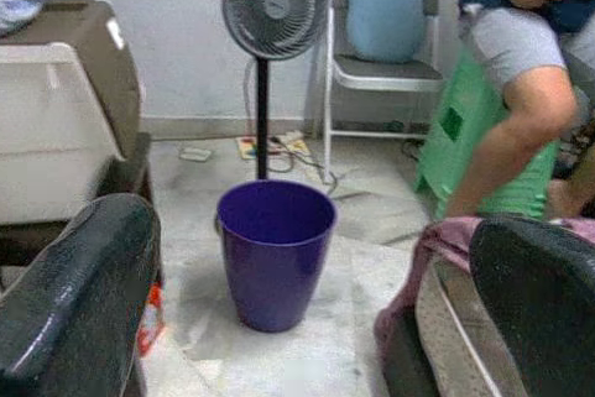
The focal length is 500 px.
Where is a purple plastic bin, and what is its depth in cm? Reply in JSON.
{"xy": [266, 266], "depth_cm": 99.6}
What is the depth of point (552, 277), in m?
0.077
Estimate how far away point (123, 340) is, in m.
0.081
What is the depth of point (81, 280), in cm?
6.7
